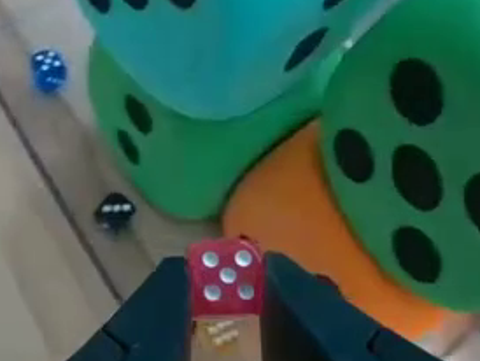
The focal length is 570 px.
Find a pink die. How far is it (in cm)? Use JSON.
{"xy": [225, 258], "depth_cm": 10.6}
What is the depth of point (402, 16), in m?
0.141
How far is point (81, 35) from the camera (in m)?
0.300
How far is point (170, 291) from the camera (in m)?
0.089
